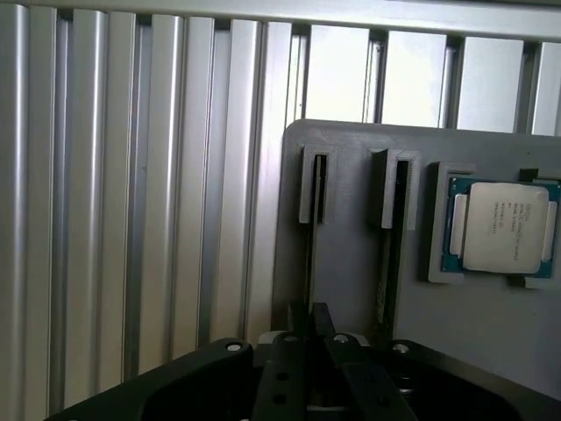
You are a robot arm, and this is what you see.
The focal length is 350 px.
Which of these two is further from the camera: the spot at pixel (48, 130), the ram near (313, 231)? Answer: Farther: the spot at pixel (48, 130)
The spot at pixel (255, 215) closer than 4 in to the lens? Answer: No.
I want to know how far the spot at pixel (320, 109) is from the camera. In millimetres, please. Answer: 177 mm, roughly.
